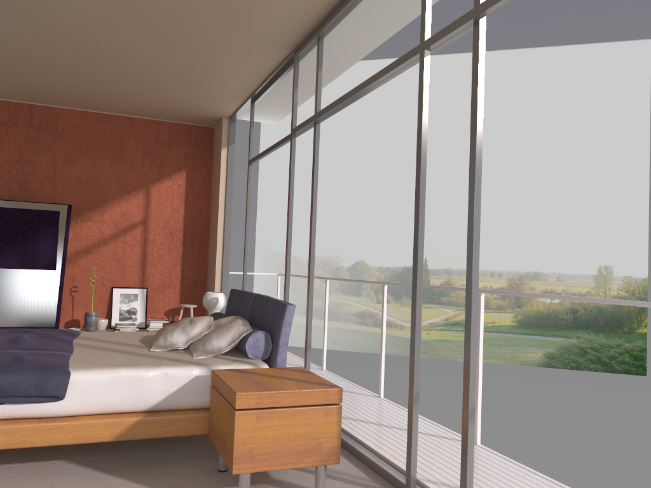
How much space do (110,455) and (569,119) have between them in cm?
2249

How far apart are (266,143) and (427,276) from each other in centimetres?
950

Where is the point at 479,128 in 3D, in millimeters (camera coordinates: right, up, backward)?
(717, 539, -2632)

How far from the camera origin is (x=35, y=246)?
6832 mm

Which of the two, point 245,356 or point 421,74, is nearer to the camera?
point 421,74

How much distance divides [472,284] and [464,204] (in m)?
21.2

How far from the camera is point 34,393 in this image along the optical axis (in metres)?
2.98

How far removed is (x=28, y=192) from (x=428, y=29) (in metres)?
6.04

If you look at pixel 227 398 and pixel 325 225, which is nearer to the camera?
pixel 227 398

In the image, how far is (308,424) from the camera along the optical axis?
2.84 m

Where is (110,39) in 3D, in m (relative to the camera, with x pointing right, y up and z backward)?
(-1.92, 1.84, -5.05)

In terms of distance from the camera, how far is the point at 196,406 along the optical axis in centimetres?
335

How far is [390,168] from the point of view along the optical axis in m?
24.1

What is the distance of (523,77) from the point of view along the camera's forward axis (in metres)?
22.7

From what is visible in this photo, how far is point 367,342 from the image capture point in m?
24.0

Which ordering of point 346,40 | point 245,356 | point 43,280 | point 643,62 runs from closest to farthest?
1. point 245,356
2. point 346,40
3. point 43,280
4. point 643,62

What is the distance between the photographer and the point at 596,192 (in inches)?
853

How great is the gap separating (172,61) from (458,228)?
19.0 m

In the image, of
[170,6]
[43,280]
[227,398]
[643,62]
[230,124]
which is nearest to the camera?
[227,398]

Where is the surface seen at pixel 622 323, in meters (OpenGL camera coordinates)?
(11.13, -2.99, -21.16)

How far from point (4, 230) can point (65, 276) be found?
963 mm

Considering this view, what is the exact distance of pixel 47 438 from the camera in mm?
2984
